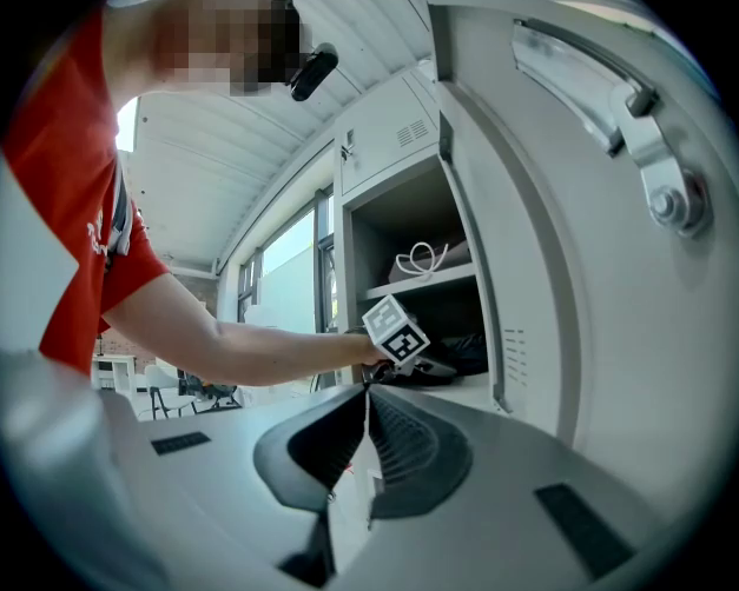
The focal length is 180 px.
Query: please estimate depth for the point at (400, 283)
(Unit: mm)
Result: 351 mm
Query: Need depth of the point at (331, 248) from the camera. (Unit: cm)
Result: 159.7 cm
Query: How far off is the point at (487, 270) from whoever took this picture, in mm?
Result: 216 mm
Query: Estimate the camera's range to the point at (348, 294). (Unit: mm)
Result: 364 mm
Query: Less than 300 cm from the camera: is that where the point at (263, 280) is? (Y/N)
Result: Y
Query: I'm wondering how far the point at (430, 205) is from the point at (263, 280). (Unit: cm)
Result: 273.8 cm
